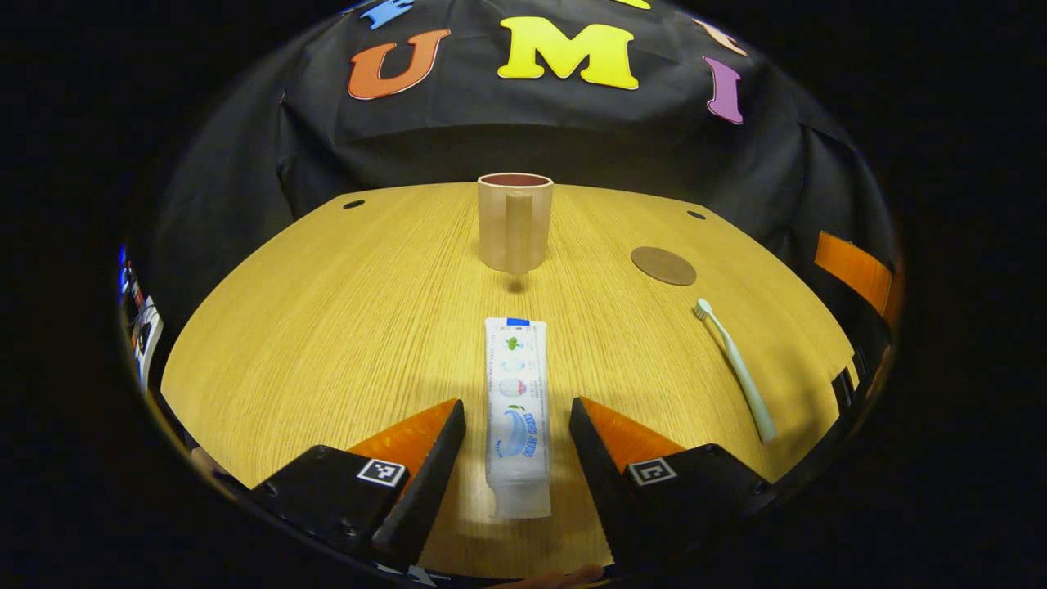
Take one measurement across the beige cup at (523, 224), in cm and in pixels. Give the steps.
Actual size ≈ 6.9 cm
Endpoints: (477, 219), (549, 227)
Apparent size = √((549 - 477)² + (227 - 219)²) = 72 px
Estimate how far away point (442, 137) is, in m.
0.471
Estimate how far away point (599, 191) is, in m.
0.553
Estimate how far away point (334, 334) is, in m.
0.183
